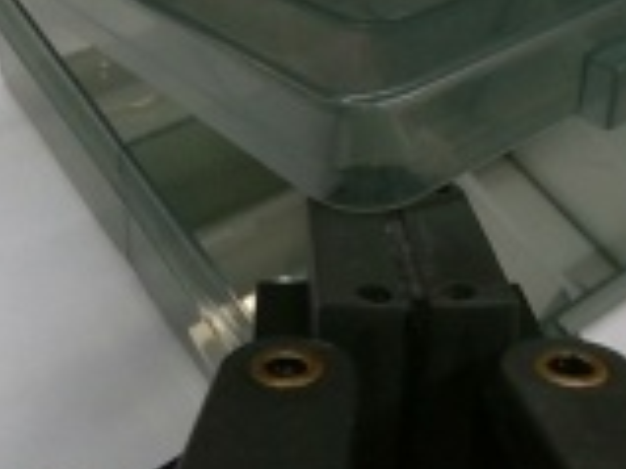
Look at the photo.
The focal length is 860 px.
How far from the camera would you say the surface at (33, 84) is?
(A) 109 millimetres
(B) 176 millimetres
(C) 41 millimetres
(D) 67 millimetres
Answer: (B) 176 millimetres
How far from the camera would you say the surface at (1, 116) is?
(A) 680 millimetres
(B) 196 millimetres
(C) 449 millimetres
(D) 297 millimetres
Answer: (B) 196 millimetres
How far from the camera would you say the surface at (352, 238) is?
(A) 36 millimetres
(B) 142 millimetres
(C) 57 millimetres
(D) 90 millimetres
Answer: (D) 90 millimetres
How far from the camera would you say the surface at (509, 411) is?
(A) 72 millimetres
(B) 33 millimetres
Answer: (A) 72 millimetres
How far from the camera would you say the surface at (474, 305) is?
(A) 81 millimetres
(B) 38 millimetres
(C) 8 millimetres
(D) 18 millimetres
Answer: (A) 81 millimetres
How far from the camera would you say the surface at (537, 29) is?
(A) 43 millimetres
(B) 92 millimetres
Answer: (B) 92 millimetres
